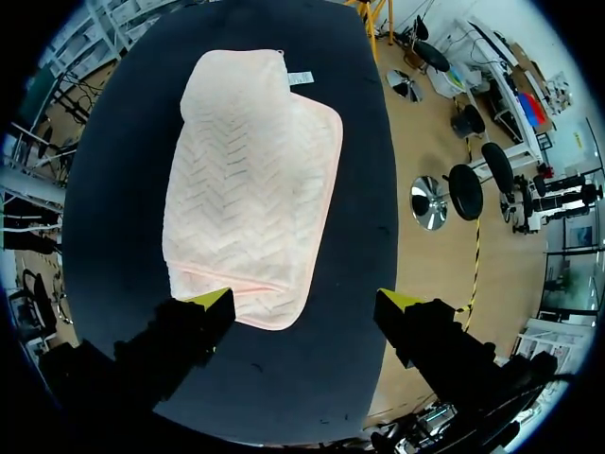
Hey, which is nearer the camera, pixel (398, 169) or pixel (262, 253)? Use a full sentence.

Depth-wise, of pixel (398, 169) and pixel (262, 253), the nearer is pixel (262, 253).

Please verify whether the lens is less than 30 cm from pixel (466, 169).

No

What's the z-distance of pixel (440, 172) from the camera, in centimeters? Use a full sentence.

Looking through the camera, pixel (440, 172) is about 122.4 cm away.

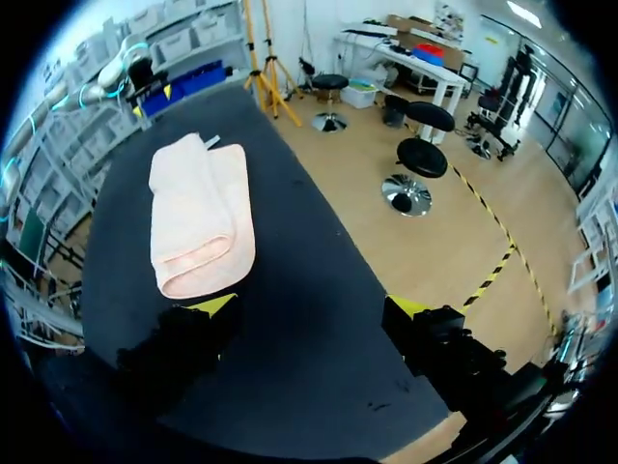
Hey, which is nearer the camera, pixel (328, 148) or pixel (210, 137)? Use a full sentence.

Depth-wise, of pixel (328, 148) and pixel (210, 137), the nearer is pixel (210, 137).

Please verify whether the lens is less than 30 cm from pixel (260, 379).

Yes

What's the z-distance of pixel (286, 96) from the camera, in centimeters? Use a full sentence.

Looking through the camera, pixel (286, 96) is about 206.3 cm away.

